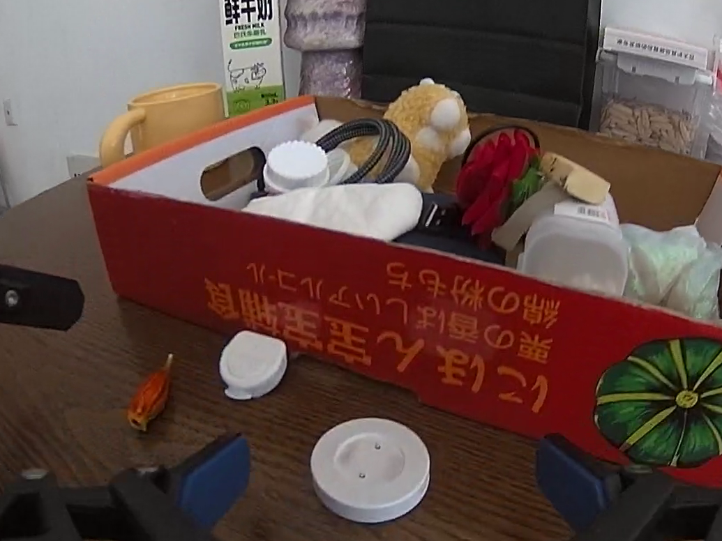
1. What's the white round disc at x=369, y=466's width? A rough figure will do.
0.04 meters
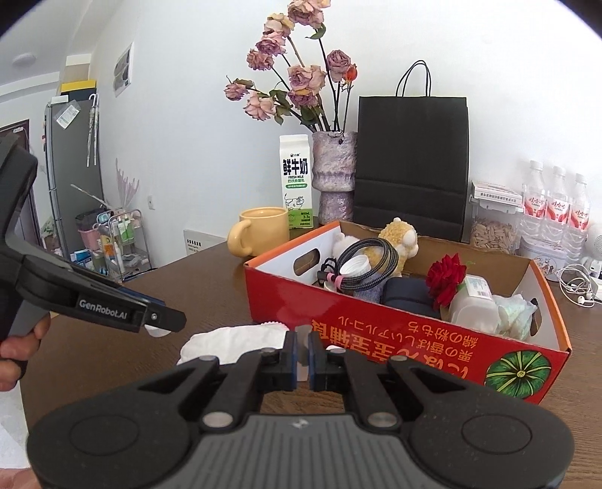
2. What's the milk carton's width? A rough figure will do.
0.07 meters
